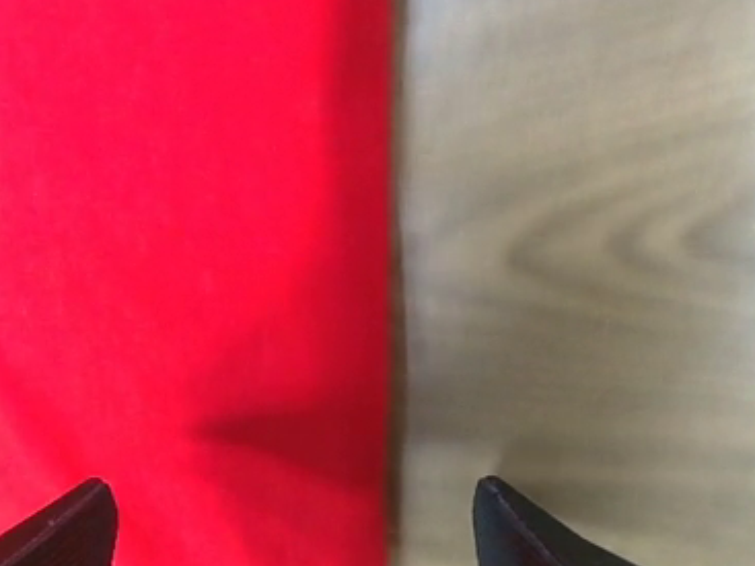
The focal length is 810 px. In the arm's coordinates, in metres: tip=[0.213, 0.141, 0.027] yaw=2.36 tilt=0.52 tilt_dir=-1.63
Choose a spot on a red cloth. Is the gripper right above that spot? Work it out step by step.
Red cloth: at (25, 167)
Going straight down, the gripper lands at: (315, 457)
Offset right in the image: about -0.056 m
Offset up in the image: about 0.054 m
Image right, in the arm's axes = (cos(yaw), sin(yaw)) = (cos(2.36), sin(2.36)) = (-0.710, 0.704)
Image up, in the arm's axes = (-sin(yaw), cos(yaw)) = (-0.704, -0.710)
Move = offset right * image right + offset up * image up = -0.056 * (-0.710, 0.704) + 0.054 * (-0.704, -0.710) = (0.002, -0.078) m
Goal = tip + move = (0.213, 0.141) + (0.002, -0.078) = (0.215, 0.063) m
Distance to move = sqrt(0.002^2 + (-0.078)^2) = 0.078 m
Lined up (within 0.02 m)? 0.078 >= 0.02, so no
